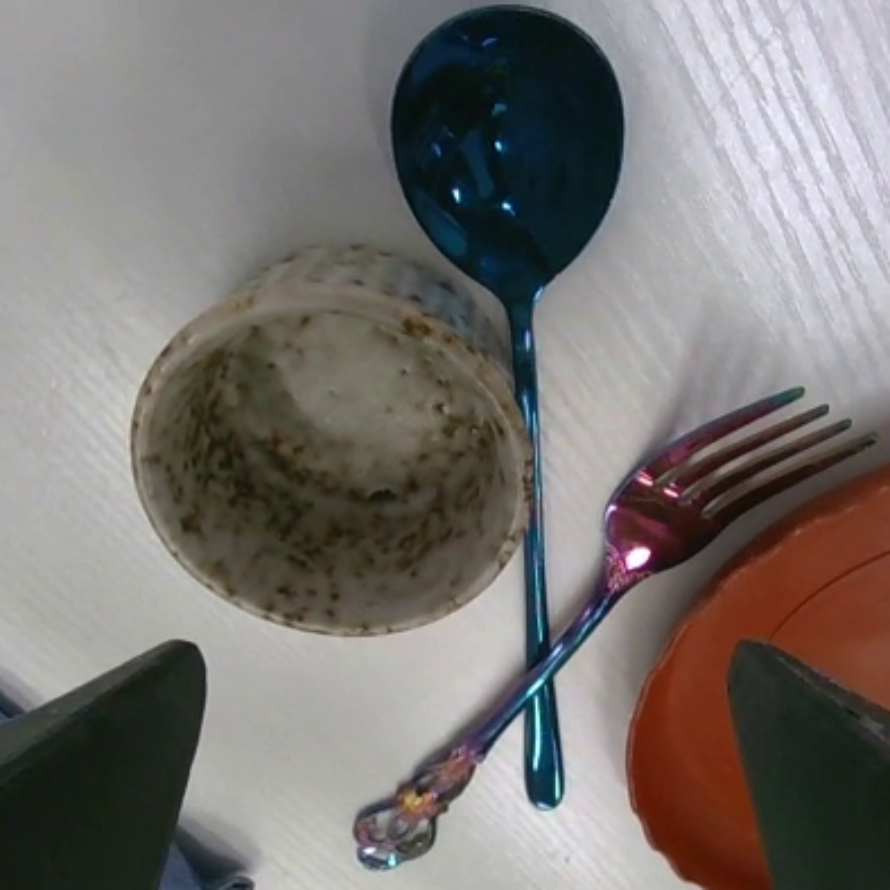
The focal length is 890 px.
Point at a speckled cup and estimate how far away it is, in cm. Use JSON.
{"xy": [333, 446], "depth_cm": 19.1}
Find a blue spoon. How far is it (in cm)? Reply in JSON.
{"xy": [509, 123], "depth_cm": 13.8}
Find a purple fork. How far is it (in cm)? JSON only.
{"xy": [683, 495], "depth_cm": 20.0}
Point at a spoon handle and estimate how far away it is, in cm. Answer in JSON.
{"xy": [543, 726], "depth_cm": 24.4}
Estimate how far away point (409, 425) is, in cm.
18.7
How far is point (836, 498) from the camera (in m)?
0.195
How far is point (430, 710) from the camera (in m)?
0.245
